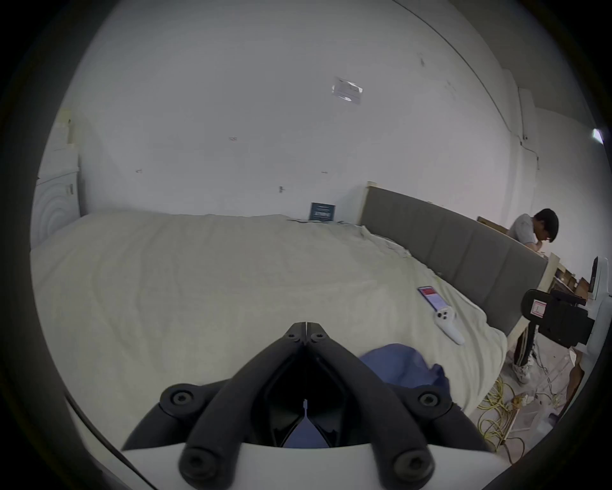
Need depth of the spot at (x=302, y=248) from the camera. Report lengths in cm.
72.0 centimetres

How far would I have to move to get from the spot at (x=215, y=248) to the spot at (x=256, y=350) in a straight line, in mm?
422 millimetres

